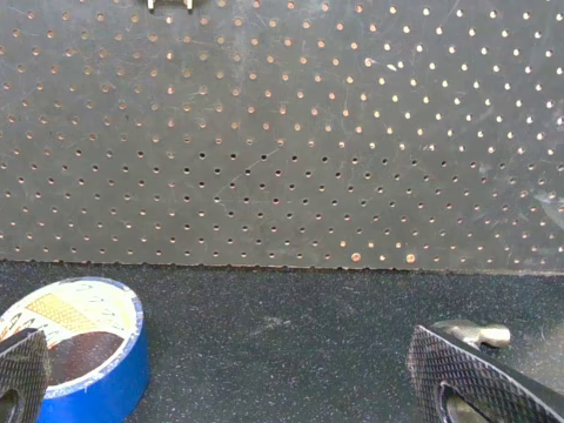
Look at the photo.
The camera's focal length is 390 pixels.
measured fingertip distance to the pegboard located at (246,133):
9.2 in.
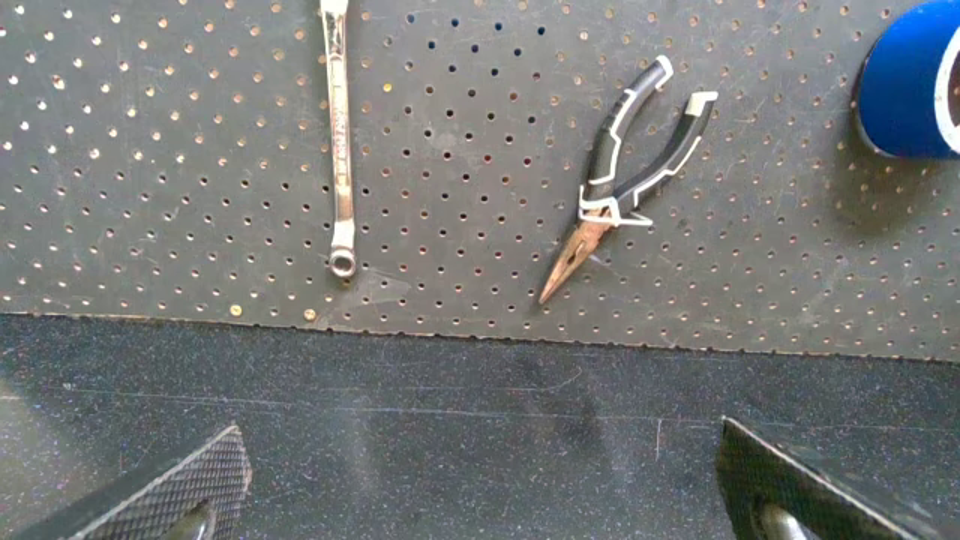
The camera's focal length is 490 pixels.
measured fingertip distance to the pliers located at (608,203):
9.7 in.
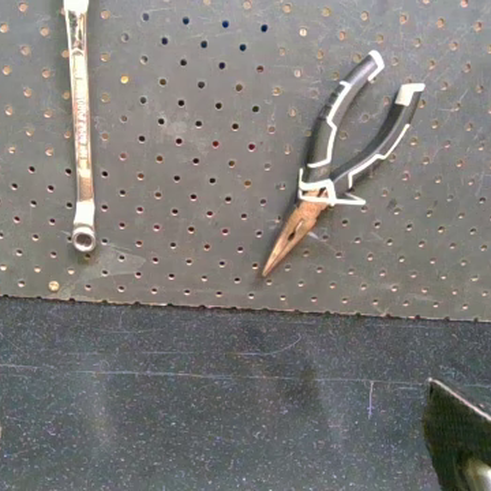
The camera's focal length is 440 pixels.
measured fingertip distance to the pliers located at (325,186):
9.6 in.
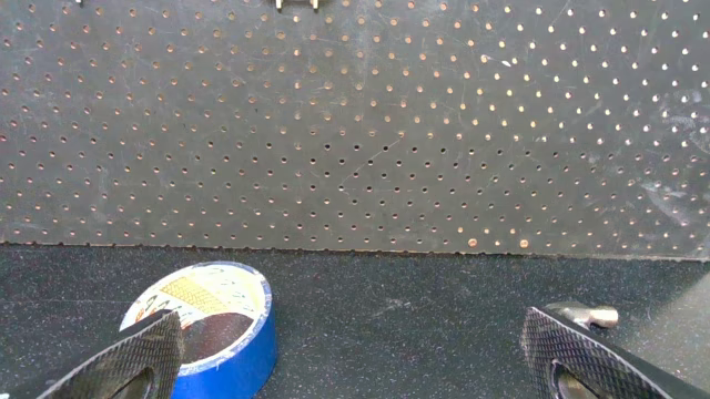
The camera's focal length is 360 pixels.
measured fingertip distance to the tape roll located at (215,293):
8.2 in.
